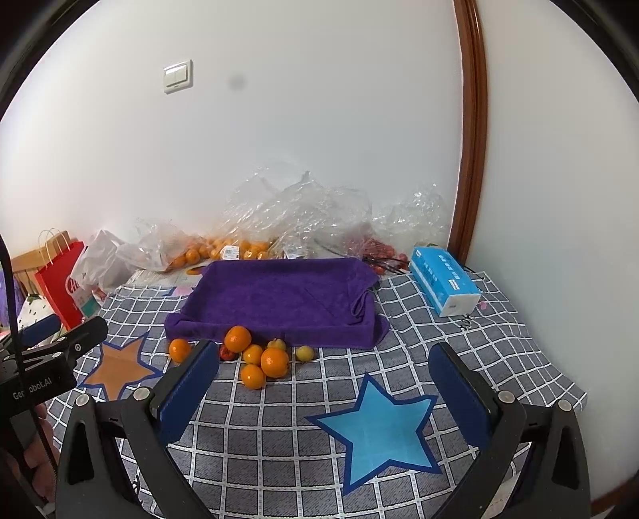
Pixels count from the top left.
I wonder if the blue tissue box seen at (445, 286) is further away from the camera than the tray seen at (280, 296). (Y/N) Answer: N
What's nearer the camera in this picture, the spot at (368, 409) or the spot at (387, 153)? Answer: the spot at (368, 409)
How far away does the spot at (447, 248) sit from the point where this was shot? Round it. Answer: 0.72 m
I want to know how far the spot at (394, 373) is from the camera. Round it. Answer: 0.32 m
